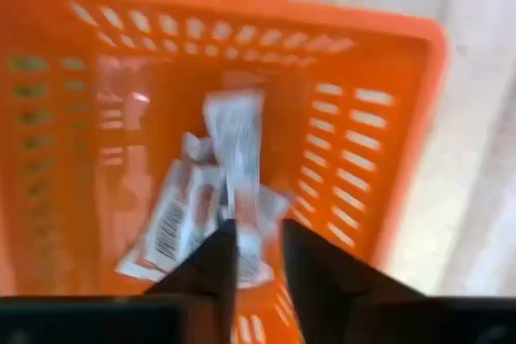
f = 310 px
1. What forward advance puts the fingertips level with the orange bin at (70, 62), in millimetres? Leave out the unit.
8
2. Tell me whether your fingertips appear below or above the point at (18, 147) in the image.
below
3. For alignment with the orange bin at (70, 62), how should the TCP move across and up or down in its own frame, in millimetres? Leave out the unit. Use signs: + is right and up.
[-61, 56]
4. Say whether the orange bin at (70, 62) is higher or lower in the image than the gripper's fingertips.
higher
